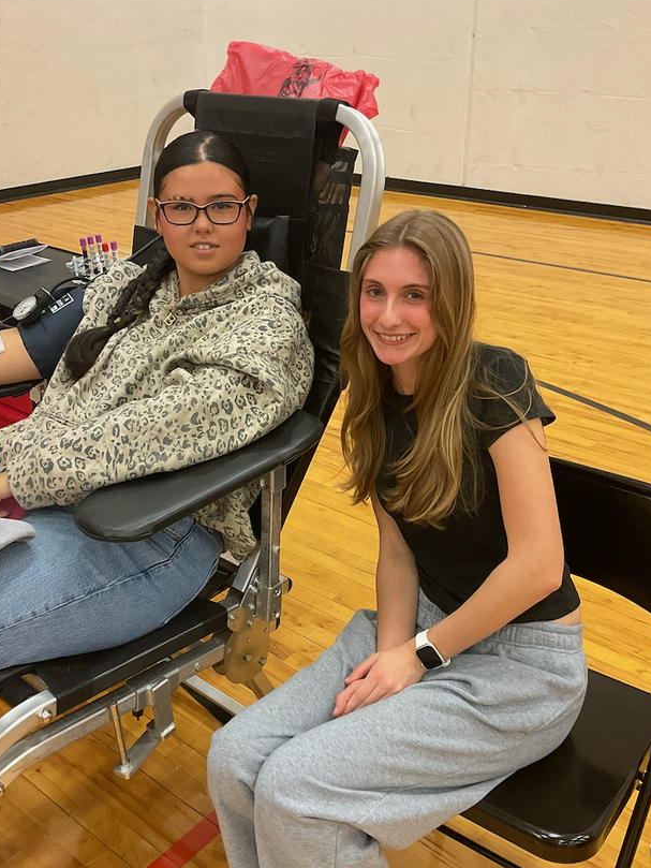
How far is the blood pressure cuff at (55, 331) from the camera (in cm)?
159.0
